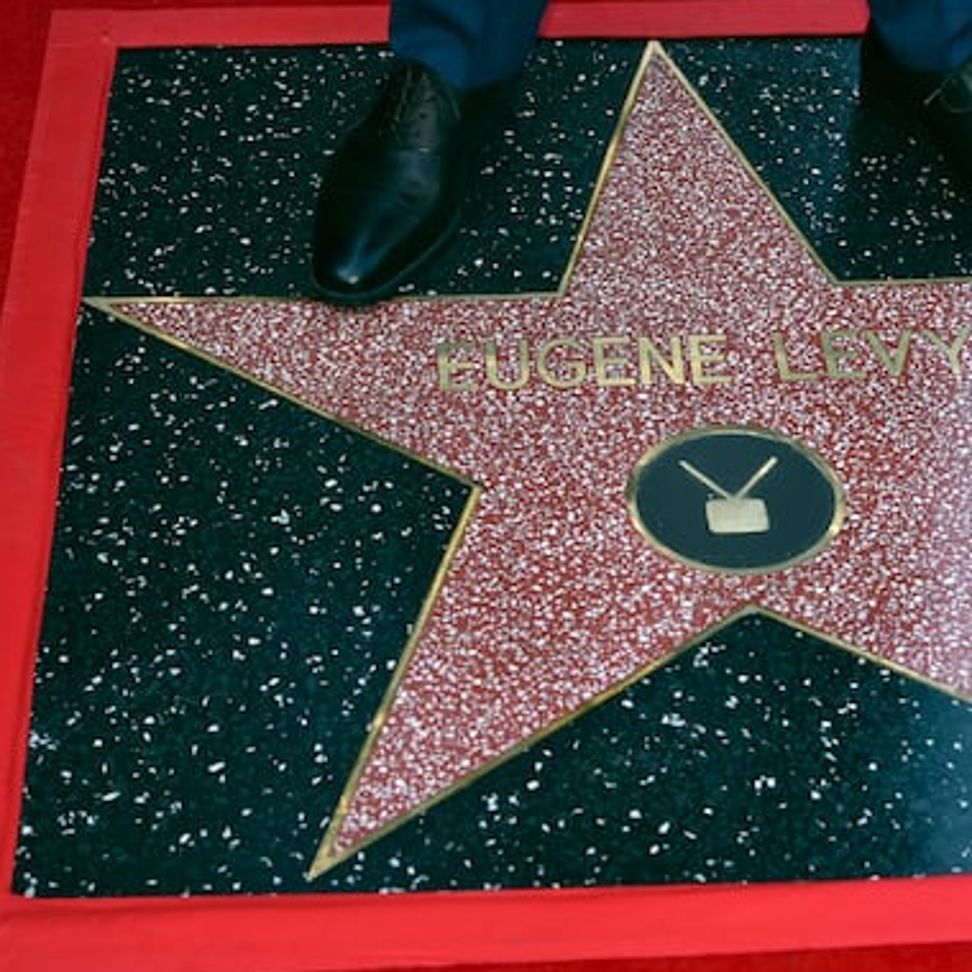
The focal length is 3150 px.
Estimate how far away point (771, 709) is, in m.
2.123
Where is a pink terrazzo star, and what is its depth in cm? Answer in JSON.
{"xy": [699, 364], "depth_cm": 236.3}
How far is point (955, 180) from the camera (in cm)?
252.9
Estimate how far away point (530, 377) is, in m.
2.346
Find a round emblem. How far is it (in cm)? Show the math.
Pixel: (735, 500)
Edges: (630, 489), (842, 510)
Apparent size = √((842 − 630)² + (510 − 489)²) = 213 px
True size ≈ 15.3 cm
Distance = focal length × true size / apparent size = 3150 × 15.3 / 213 = 226.3 cm
